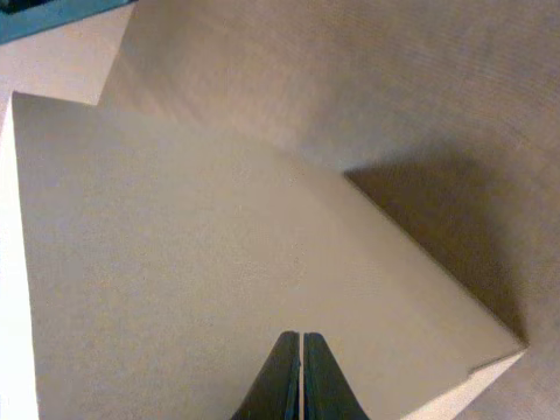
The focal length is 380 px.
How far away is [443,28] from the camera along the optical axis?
0.28 metres

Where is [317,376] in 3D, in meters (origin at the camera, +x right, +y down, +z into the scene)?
(0.007, 0.030, 0.069)

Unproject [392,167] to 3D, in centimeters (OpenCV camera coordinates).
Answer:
(8.9, -3.3, 29.3)

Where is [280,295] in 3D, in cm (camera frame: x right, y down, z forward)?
(0.0, 3.2, 14.2)

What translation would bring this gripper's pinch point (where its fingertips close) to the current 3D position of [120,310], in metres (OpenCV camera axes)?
(-0.050, -0.007, 0.013)

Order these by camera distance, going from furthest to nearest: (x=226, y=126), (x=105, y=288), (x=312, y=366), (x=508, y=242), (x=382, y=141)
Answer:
(x=226, y=126)
(x=382, y=141)
(x=508, y=242)
(x=105, y=288)
(x=312, y=366)

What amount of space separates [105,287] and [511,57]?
26.9 centimetres

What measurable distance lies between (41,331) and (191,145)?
14.8 centimetres

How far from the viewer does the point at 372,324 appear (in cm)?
15.3

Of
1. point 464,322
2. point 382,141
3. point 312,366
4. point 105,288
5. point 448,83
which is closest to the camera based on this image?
point 312,366

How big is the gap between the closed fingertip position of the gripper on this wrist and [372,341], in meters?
0.06

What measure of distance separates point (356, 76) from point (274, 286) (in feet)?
0.82

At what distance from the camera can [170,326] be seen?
0.11m

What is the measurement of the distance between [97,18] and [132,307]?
0.87 meters

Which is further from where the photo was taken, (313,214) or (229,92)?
(229,92)

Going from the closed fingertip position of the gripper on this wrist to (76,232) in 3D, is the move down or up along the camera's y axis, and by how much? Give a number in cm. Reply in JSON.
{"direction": "up", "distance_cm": 2.7}

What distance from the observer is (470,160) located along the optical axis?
0.25 meters

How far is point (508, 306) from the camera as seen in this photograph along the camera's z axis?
219 millimetres

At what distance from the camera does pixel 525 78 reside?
230 millimetres

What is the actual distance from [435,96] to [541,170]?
9.4 cm

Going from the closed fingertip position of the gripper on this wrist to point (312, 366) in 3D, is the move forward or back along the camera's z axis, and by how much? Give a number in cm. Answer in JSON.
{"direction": "back", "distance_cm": 2.2}

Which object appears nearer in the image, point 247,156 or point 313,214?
point 313,214

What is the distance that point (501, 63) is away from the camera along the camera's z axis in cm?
24.3

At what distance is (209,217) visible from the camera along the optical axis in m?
0.17

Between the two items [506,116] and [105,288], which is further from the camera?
[506,116]

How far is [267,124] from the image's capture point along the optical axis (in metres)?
0.42

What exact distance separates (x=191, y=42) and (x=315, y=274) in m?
0.53
